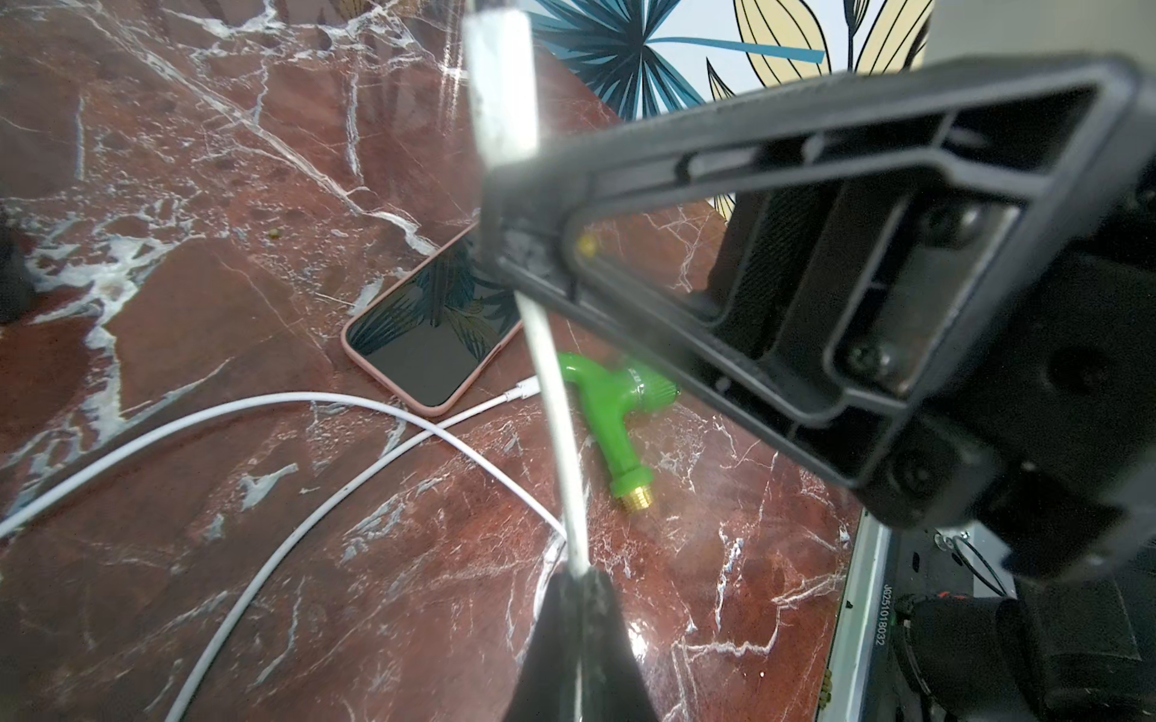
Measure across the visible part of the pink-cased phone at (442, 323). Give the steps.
Actual span ≈ 7.8 cm
Opposite edges: (402, 278), (484, 370)
Span in pixels = √((484 - 402)² + (370 - 278)²) = 123 px
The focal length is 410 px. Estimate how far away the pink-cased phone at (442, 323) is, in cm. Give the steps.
Distance = focal length × actual span / span in pixels = 410 × 7.8 / 123 = 26.0 cm
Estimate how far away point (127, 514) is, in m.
0.172
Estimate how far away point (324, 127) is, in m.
0.303
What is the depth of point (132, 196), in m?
0.230
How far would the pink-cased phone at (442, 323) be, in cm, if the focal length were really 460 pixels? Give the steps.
Distance = focal length × actual span / span in pixels = 460 × 7.8 / 123 = 29.2 cm
